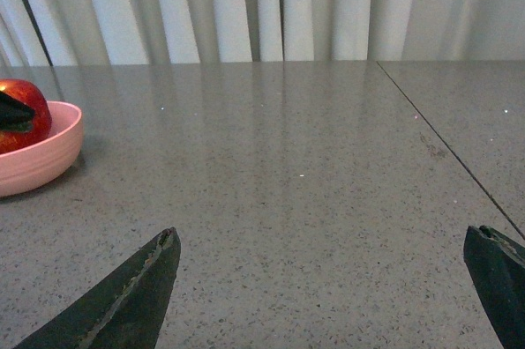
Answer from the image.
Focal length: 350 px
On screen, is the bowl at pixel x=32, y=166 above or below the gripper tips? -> The bowl at pixel x=32, y=166 appears above the gripper tips in the picture.
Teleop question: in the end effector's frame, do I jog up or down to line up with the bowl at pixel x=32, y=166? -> To aim directly at the bowl at pixel x=32, y=166, the end effector must shift, in its own frame, down.
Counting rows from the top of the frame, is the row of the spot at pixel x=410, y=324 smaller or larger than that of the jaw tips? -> The row number is larger for the spot at pixel x=410, y=324.
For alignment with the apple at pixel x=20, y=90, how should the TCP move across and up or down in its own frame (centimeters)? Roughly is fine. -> You'd move 25 cm to the left and 4 cm down.
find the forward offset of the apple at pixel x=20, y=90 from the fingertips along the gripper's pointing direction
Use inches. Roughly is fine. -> Estimated 9 in.
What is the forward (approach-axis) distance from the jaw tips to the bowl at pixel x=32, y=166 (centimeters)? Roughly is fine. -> 17 cm from the fingertips.
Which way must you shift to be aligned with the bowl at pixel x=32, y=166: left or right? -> My answer: left.
